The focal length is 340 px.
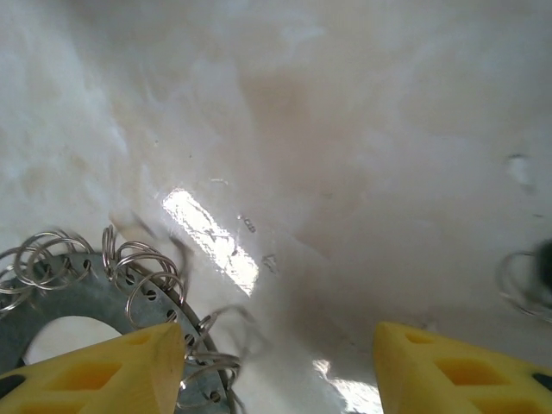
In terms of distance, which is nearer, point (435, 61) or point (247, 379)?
point (435, 61)

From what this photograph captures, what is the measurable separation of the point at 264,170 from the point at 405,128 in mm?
48

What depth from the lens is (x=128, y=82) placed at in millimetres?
138

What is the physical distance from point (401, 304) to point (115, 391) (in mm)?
83

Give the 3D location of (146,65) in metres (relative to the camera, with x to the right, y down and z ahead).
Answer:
(-0.052, -0.059, 0.135)

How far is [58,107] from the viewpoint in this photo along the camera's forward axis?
0.150m

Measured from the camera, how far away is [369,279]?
0.110 meters

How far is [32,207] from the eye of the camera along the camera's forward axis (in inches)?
6.13

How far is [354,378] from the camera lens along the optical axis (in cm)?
11.2

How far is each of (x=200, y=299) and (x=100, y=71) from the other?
0.105 metres

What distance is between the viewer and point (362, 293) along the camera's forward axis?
110 millimetres

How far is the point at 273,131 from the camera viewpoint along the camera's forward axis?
11.9 cm

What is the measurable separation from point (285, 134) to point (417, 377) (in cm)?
8.3

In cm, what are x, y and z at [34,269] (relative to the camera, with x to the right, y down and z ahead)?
(-11.1, 2.7, 15.4)

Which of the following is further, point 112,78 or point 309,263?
point 112,78

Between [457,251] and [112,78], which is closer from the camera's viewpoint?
[457,251]

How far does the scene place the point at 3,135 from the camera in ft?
0.528

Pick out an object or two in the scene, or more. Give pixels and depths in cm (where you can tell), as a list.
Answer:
- keyring (90, 289)
- table (362, 121): 11.0 cm
